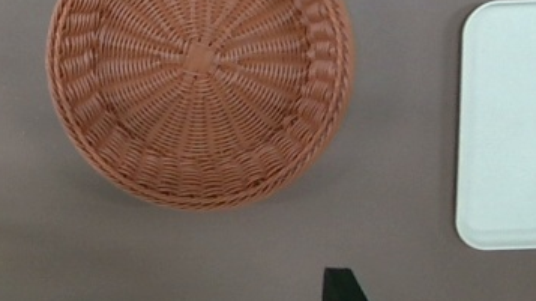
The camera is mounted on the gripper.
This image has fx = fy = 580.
What is the forward (approach-axis) distance from the jaw tips to the round reddish-brown wicker basket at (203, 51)? Report lengths in cm.
44.1

Side offset from my fingertips to the round reddish-brown wicker basket? Report lengths in cm. Positive means right.
1.9

In the wrist camera, up or down from the end effector centerline, how far is the round reddish-brown wicker basket? Report lengths in cm. Positive means down.
-1.8

